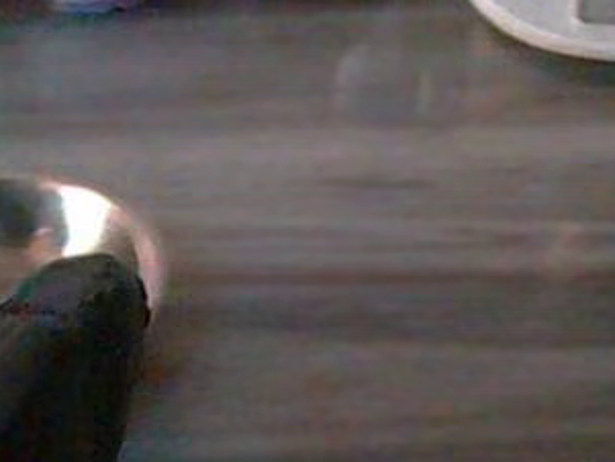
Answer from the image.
Which has the larger distance to the camera, point (436,274) or point (546,448)?
A. point (436,274)
B. point (546,448)
Answer:
A. point (436,274)
Say the depth of point (519,170).
A. 22.5 in
B. 13.2 in
Answer:
B. 13.2 in
how far is point (344,460) from point (436,274) in real life
A. 3.4 in
B. 2.4 in
Answer:
A. 3.4 in
From where this photo was taken, how far away is point (562,319)?
A. 5.5 in
B. 9.6 in
C. 3.1 in
Answer:
B. 9.6 in
Point (238,107) or point (344,460), which one's closer?
A. point (344,460)
B. point (238,107)
Answer:
A. point (344,460)
Roughly how far is point (546,448) from point (519,170) in the actual scene?
A. 15.3 in
B. 9.8 in
C. 6.3 in
Answer:
C. 6.3 in
How far is point (238,107) from point (562,319)?
A. 18.6 in
B. 40.2 in
C. 4.0 in
D. 8.6 in
Answer:
D. 8.6 in
Guess how far point (538,371) is from the lens.
A. 21.7 in
B. 13.8 in
C. 8.8 in
Answer:
C. 8.8 in
